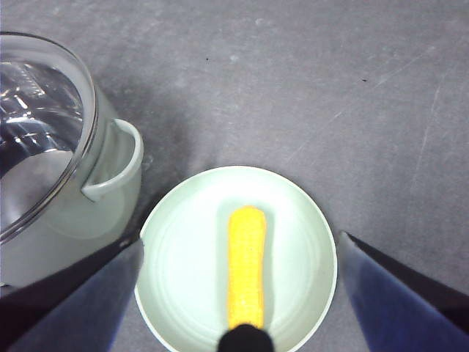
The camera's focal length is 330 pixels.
1. Report the distance the plate seen at (183, 242) lies ahead of the fingertips along the gripper's heading.
A: 0.126 m
B: 0.194 m
C: 0.081 m
B
2. What lateral offset separates the plate seen at (183, 242) from the gripper's fingertips?
A: left by 0.061 m
B: right by 0.061 m
A
3. Please say distance from gripper finger tip until the corn seen at (248, 264).
A: 0.394 m
B: 0.186 m
B
4. Along the gripper frame's vertical axis, how far is the plate seen at (183, 242) from where the gripper points?
A: up by 0.126 m
B: down by 0.126 m
B
